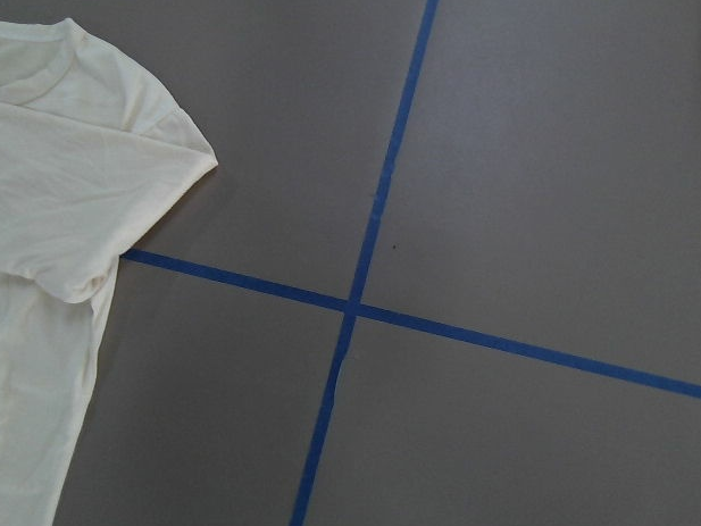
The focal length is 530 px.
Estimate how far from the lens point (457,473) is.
15.7 in

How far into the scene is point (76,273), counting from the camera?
15.6 in

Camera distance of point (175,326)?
16.3 in

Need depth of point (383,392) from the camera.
16.1 in

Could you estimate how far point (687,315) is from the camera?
16.7 in

